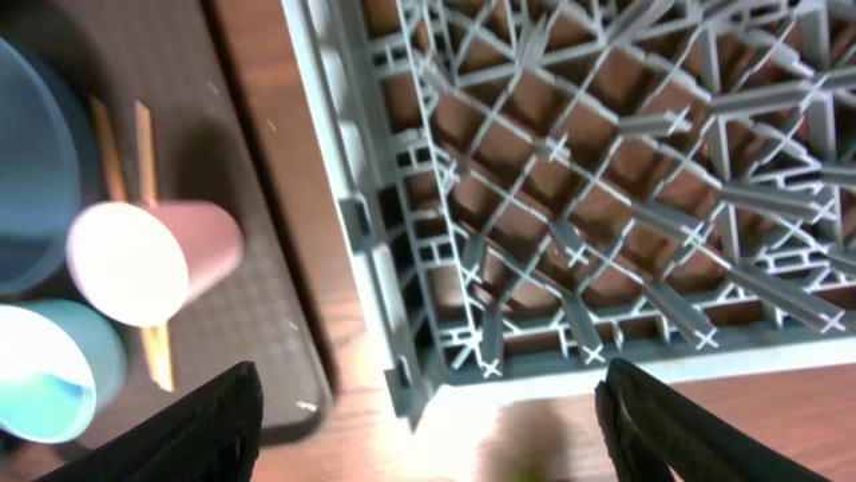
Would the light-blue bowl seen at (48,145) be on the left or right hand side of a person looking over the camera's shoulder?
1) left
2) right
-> 1
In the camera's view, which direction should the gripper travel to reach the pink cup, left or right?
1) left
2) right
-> 1
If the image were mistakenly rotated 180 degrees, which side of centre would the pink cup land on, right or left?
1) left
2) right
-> 2
